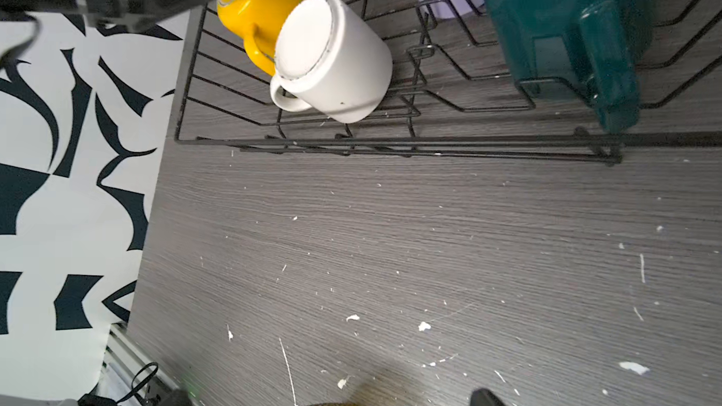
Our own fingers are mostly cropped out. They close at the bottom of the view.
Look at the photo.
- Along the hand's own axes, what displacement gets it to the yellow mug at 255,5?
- left: 3.2 inches, then up: 3.9 inches, then forward: 12.7 inches
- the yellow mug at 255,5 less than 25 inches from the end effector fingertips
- yes
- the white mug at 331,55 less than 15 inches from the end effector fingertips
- yes
